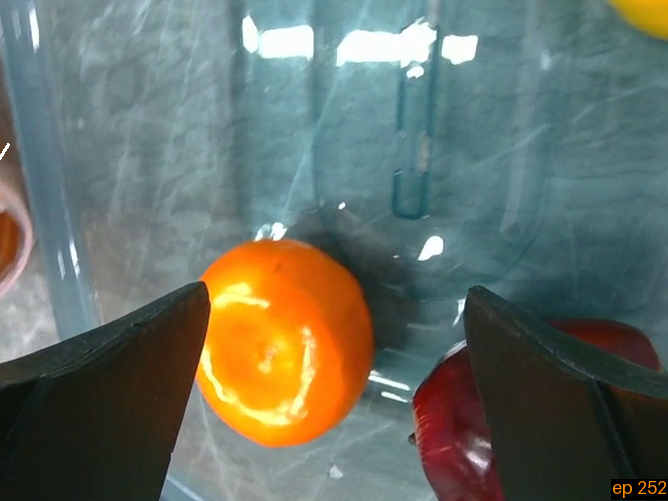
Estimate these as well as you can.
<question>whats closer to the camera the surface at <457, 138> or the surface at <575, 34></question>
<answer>the surface at <575, 34></answer>
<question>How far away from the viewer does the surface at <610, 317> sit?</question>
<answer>0.174 m</answer>
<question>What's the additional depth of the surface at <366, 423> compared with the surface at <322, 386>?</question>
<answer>0.069 m</answer>
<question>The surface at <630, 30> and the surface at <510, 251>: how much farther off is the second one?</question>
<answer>0.038 m</answer>
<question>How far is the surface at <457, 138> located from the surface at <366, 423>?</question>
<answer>0.150 m</answer>
